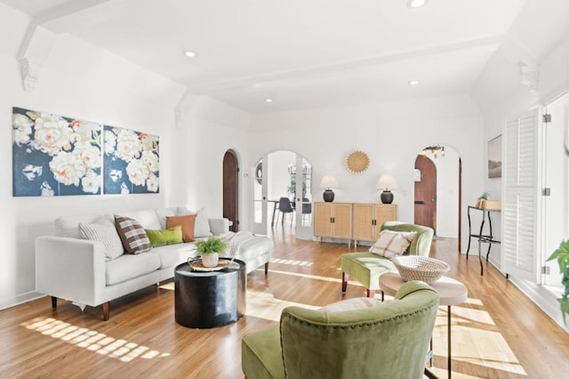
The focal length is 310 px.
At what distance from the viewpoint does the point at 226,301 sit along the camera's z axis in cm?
268

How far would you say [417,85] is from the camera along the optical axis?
4980 millimetres

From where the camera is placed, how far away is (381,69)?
4.25 metres

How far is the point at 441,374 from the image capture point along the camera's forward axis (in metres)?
2.02

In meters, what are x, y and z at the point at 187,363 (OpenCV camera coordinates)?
(-0.66, 1.17, 2.12)

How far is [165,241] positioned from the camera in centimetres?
379

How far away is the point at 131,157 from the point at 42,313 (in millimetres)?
2165

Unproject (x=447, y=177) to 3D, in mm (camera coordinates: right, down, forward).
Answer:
(3777, -278, 7258)

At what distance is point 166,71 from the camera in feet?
14.2

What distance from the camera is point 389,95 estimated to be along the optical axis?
5566 mm

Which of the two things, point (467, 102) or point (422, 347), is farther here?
point (467, 102)

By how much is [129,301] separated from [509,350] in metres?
3.39

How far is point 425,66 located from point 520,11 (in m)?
1.39

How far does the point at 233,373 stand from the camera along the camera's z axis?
2.01 m

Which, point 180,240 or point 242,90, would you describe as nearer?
point 180,240

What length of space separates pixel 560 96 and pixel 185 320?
12.8ft

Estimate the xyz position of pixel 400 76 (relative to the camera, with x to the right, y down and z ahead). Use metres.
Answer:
(1.67, -1.63, 4.52)

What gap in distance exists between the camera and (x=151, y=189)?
473cm

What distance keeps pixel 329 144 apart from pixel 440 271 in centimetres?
500

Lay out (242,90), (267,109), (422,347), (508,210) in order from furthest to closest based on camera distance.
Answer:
(267,109), (242,90), (508,210), (422,347)

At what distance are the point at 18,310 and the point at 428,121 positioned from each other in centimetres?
644

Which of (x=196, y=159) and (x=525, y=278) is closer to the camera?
(x=525, y=278)

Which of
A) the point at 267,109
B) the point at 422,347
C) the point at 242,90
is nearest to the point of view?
the point at 422,347
